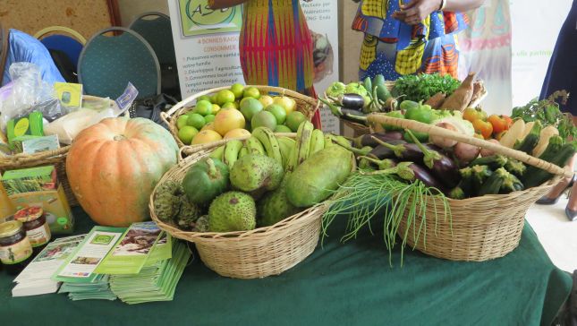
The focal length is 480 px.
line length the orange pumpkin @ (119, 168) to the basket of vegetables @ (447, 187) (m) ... 0.85
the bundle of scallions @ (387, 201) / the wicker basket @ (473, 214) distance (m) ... 0.19
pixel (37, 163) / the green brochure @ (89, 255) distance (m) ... 0.38
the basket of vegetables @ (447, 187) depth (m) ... 1.14
